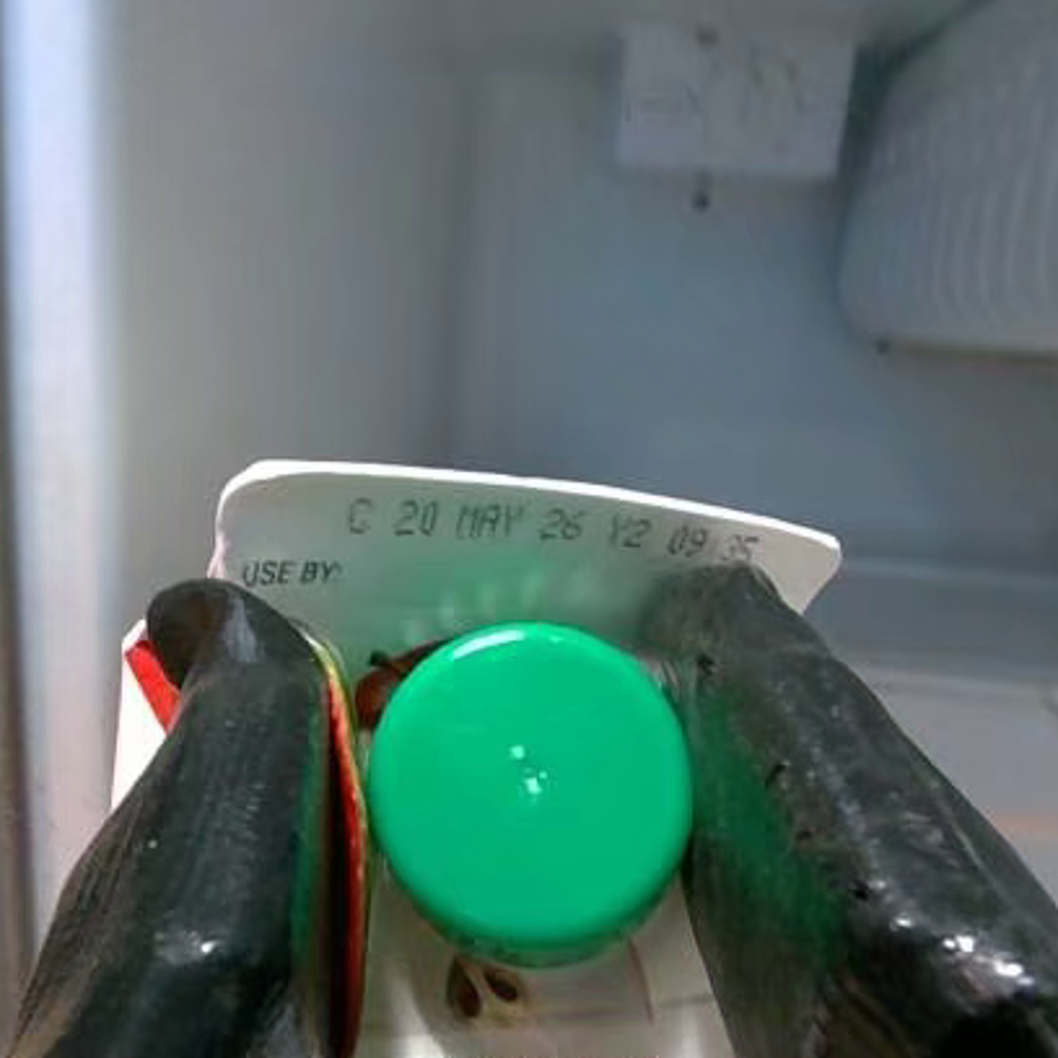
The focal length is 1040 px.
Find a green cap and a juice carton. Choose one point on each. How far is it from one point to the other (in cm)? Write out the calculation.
Green cap: at (532, 789), depth ≈ 8.3 cm
Juice carton: at (553, 997), depth ≈ 9.1 cm
Gap in the image plane ≈ 2.0 cm
Depth gap = 9.1 − 8.3 = 0.8 cm
Straight-line distance = √(gap in the image plane² + depth gap²) = √(2.0² + 0.8²) = 2.2 cm
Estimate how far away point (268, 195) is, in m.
0.200
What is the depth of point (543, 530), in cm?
9.5
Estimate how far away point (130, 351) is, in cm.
14.9
